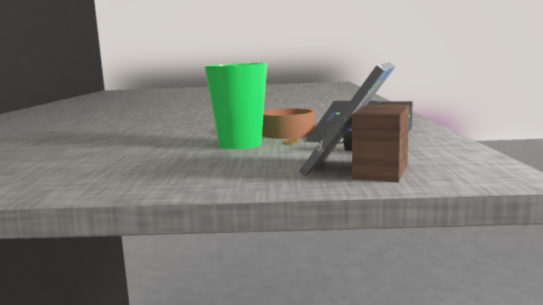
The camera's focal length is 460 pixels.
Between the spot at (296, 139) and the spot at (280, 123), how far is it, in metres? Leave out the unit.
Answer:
0.036
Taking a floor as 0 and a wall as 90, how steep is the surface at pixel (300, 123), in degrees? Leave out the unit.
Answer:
89
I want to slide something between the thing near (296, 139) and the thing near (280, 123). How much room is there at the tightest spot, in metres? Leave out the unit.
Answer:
0.007
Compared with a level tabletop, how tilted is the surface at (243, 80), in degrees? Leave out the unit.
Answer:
83
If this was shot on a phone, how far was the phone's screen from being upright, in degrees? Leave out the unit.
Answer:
12
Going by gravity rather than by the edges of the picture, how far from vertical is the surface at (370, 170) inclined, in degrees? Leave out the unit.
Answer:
0
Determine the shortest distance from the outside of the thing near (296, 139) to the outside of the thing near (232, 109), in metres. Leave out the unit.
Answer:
0.029
